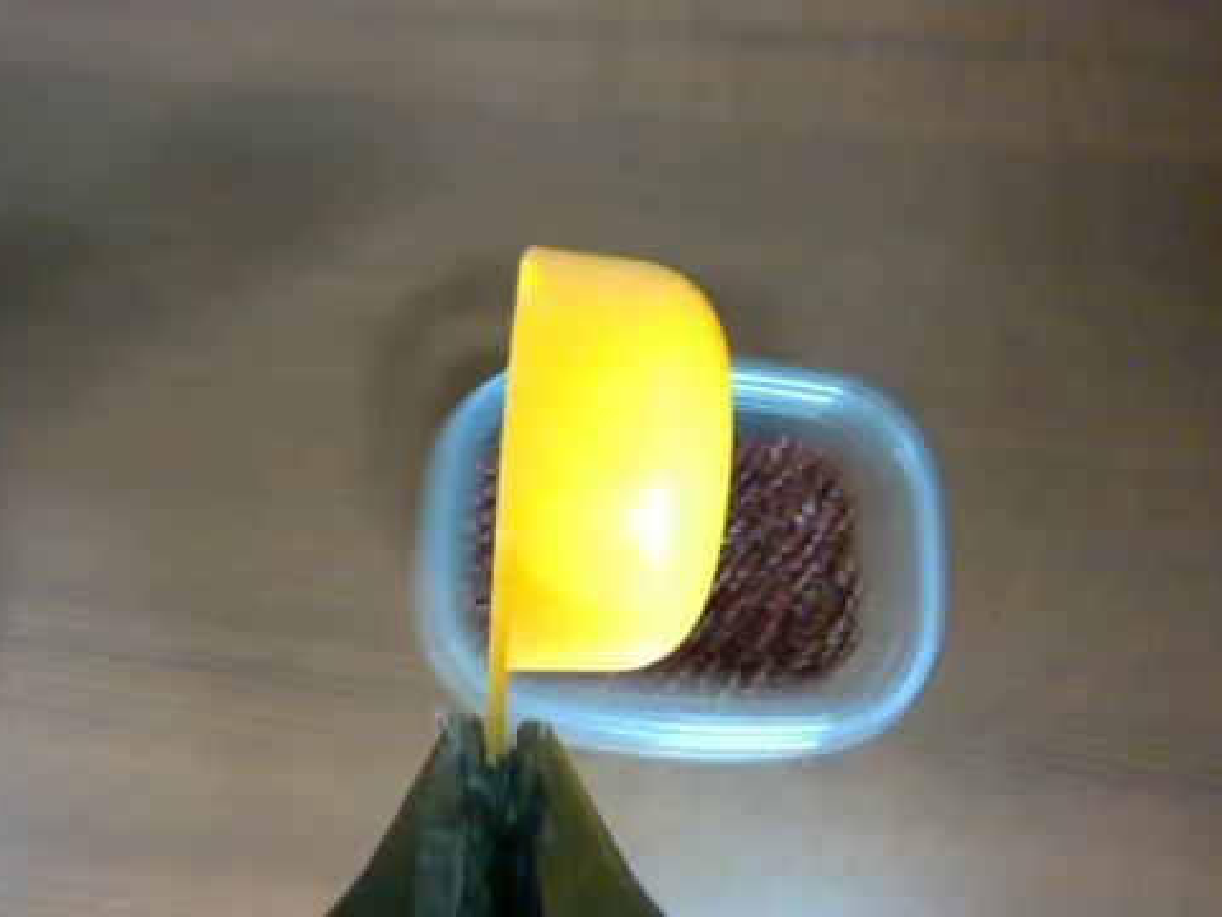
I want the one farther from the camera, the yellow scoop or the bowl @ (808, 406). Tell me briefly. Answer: The bowl is deeper.
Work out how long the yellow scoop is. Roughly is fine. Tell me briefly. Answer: close to 6cm
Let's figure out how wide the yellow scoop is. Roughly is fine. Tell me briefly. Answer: My estimate is 3cm.
